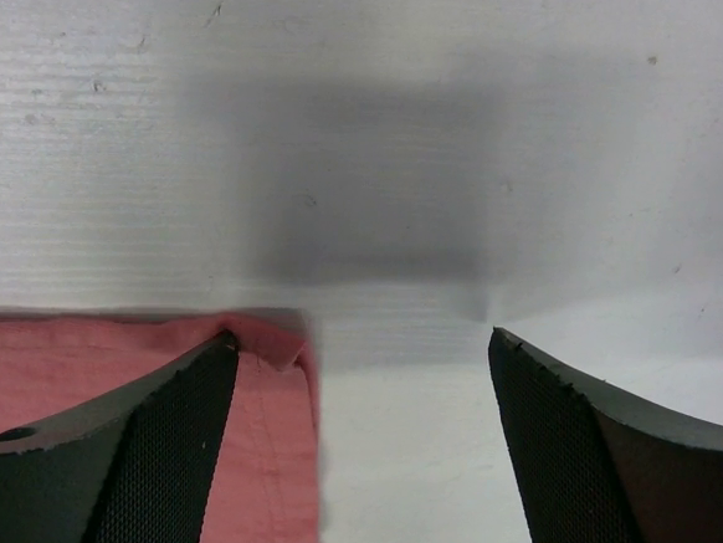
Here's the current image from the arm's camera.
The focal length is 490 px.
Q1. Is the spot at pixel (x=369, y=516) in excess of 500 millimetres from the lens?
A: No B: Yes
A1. A

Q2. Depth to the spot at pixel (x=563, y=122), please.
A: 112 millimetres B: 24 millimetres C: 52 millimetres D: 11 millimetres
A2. A

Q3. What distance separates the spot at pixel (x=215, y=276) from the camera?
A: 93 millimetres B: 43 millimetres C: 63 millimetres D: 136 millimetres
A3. D

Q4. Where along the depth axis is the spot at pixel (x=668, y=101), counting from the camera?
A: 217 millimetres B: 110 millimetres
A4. B

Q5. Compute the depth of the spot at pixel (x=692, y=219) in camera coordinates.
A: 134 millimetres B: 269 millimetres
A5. A

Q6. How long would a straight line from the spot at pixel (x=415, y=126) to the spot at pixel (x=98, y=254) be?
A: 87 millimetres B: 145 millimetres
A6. A

